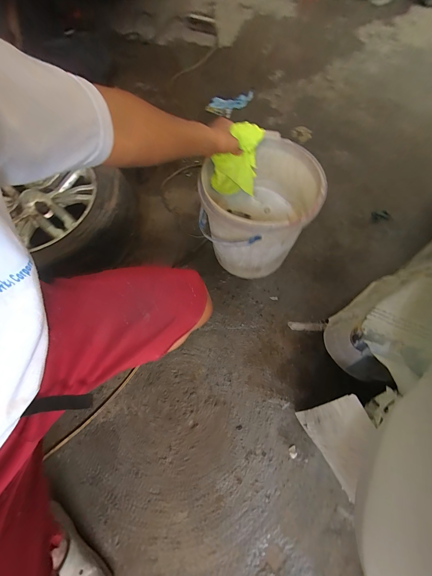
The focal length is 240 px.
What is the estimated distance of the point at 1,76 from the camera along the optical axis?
19.8 cm

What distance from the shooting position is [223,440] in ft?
2.10

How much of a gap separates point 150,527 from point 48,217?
2.912 ft

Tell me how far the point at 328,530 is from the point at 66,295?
2.563ft

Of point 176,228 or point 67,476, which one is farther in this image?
point 176,228

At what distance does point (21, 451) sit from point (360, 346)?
58.7 cm

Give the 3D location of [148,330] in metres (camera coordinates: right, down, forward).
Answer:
(-0.115, 0.073, 0.407)

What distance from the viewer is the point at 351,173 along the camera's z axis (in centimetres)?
106.4

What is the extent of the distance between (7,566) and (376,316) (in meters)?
0.67

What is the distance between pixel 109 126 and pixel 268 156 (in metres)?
0.48

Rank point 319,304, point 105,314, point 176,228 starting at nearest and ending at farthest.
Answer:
point 105,314 < point 319,304 < point 176,228

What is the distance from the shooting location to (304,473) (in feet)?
1.99

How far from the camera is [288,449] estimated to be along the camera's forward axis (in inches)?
24.67

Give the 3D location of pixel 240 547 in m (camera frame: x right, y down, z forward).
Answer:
(0.058, 0.604, 0.556)

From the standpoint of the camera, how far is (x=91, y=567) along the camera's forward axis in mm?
515

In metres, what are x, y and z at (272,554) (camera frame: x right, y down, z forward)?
(0.130, 0.618, 0.554)

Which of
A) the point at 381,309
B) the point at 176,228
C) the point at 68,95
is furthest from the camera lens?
the point at 176,228

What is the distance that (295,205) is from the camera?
29.12 inches

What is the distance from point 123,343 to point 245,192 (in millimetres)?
565

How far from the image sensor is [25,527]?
30.3cm

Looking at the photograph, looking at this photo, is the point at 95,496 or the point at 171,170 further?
the point at 171,170

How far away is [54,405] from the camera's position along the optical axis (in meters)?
0.35

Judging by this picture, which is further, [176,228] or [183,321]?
[176,228]
